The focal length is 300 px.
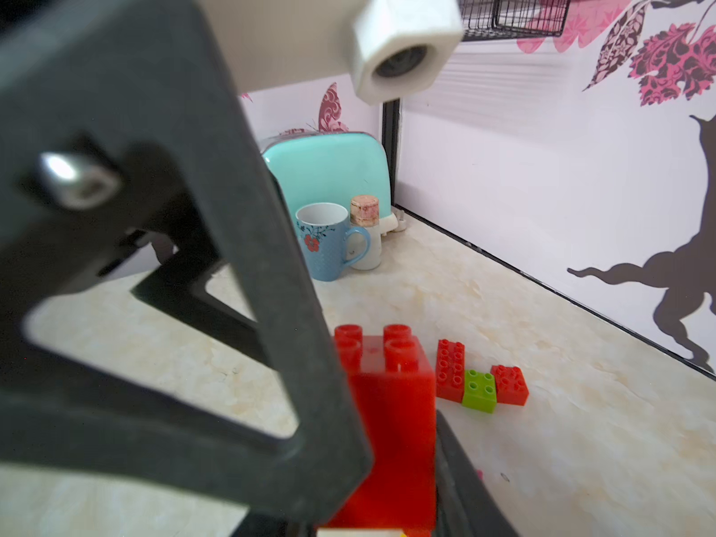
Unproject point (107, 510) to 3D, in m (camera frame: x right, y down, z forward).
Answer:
(-0.199, 0.180, 0.257)

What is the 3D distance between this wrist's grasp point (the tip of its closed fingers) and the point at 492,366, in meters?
0.290

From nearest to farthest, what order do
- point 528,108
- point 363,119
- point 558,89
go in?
point 558,89 < point 528,108 < point 363,119

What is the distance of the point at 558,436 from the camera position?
0.962 ft

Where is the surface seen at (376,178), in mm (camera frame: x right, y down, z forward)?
(36, -158, 556)

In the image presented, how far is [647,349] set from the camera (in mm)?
377

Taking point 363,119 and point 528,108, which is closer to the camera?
point 528,108

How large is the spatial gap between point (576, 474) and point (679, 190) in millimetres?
349

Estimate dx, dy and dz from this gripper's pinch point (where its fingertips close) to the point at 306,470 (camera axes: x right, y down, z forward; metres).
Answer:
(-0.015, -0.014, -0.042)

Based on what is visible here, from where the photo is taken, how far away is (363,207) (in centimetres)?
47.4

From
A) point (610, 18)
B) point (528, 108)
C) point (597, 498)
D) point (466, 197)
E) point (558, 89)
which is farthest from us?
point (466, 197)

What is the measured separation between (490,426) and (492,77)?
1.695 feet

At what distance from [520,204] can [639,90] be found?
20.7 cm

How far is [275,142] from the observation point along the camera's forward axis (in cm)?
47.9

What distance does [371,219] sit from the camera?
485 mm

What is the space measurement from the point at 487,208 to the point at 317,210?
0.336 metres

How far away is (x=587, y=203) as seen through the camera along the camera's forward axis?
44.0 cm

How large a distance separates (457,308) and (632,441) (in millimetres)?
226

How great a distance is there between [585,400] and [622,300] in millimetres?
203

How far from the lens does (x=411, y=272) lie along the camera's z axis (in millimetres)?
526

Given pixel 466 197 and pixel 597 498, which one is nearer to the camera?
pixel 597 498

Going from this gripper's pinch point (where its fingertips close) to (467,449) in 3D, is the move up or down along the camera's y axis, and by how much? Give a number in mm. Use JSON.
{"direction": "down", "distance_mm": 113}

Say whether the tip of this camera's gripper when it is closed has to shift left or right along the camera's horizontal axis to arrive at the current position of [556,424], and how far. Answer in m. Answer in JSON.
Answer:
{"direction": "right", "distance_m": 0.198}

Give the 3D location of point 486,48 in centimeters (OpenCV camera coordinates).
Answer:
(22.6, -35.9, 50.3)

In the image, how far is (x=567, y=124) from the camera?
1.429 feet

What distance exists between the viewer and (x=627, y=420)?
0.303 metres

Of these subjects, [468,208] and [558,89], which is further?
[468,208]
